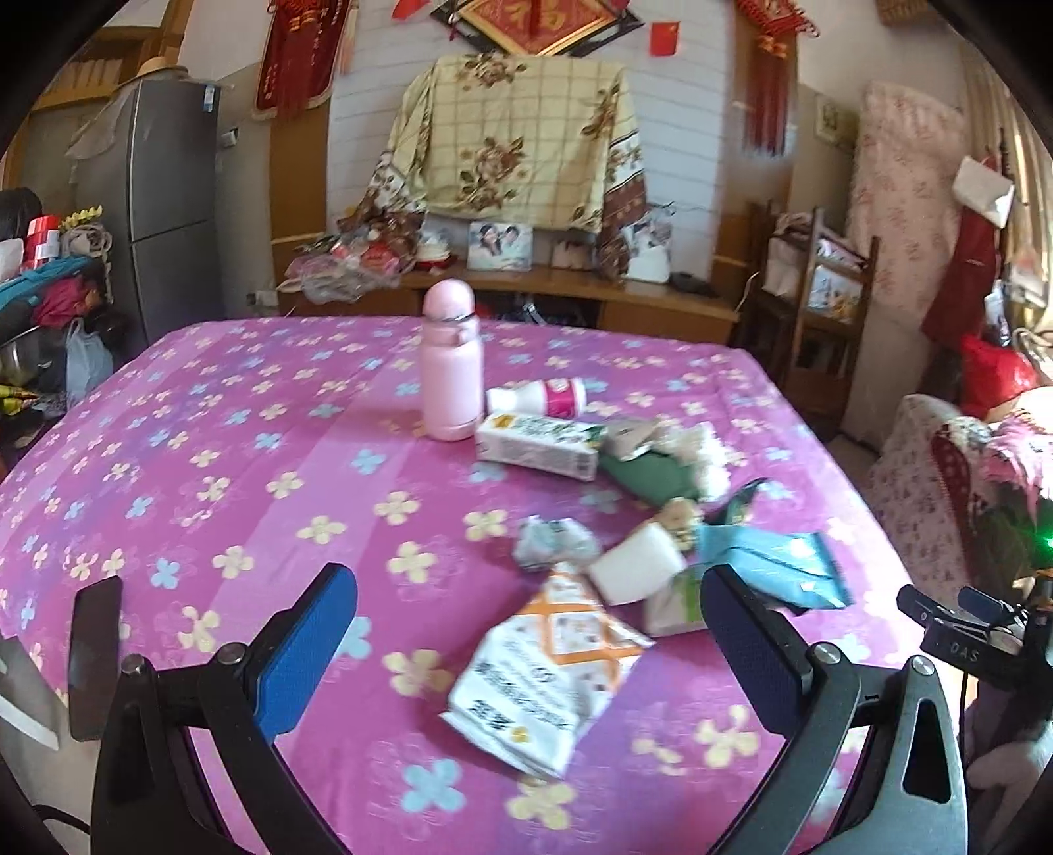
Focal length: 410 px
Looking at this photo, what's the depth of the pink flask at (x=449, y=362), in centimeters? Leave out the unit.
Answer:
38.8
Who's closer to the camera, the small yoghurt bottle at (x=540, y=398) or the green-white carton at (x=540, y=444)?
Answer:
green-white carton
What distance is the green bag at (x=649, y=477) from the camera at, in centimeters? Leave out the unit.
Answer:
35.8
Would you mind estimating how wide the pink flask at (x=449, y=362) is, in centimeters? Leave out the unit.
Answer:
6.8
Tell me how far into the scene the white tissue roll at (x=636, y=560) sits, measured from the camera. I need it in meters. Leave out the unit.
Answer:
0.265
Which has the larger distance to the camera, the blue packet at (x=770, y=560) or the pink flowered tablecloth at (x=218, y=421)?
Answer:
pink flowered tablecloth
